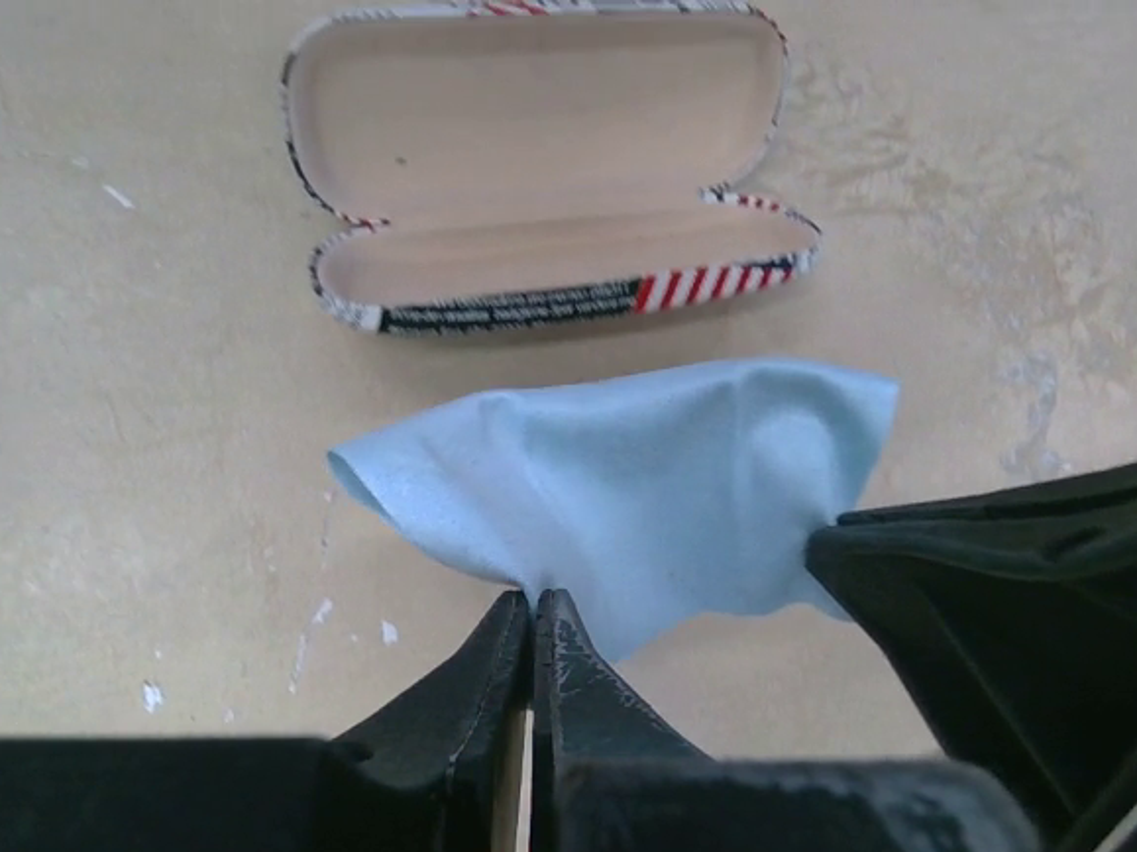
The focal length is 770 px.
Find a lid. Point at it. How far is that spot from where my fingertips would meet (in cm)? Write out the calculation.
Where the fingertips would meet: pixel (535, 606), depth ≈ 14.8 cm
Lid: pixel (495, 112), depth ≈ 25.8 cm
Ahead = object depth - fingertip depth = 25.8 - 14.8 = 11.0 cm
Right of the fingertips ≈ -1.9 cm
Down from the fingertips ≈ -14.9 cm
Straight-line distance = √(ahead² + right² + down²) = √(11.0² + (-1.9)² + (-14.9)²) = 18.6 cm
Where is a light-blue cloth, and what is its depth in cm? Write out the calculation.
Pixel: (660, 495)
Edge pixels: (607, 382), (642, 642)
Apparent span = √((642 - 607)² + (642 - 382)²) = 262 px
Real span ≈ 6.1 cm
Depth = focal length × real span / apparent span = 770 × 6.1 / 262 = 17.9 cm
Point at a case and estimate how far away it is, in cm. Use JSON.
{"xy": [525, 161], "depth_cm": 26.4}
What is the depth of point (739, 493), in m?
0.182
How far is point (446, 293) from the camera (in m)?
0.255
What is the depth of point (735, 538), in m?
0.185
